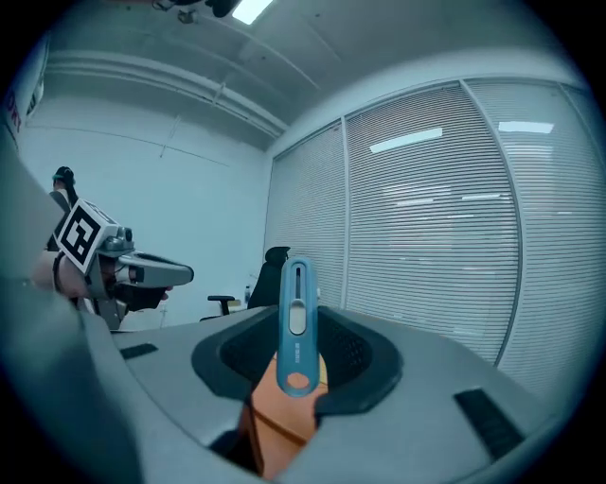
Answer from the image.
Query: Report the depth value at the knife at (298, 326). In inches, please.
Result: approx. 3 in
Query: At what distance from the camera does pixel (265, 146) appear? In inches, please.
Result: approx. 81 in
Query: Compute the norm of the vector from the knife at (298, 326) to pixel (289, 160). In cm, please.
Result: approx. 185 cm
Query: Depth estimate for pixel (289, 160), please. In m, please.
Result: approx. 1.61 m
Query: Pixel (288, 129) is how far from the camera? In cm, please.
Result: approx. 169 cm
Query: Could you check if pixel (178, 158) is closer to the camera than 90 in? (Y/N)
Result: Y
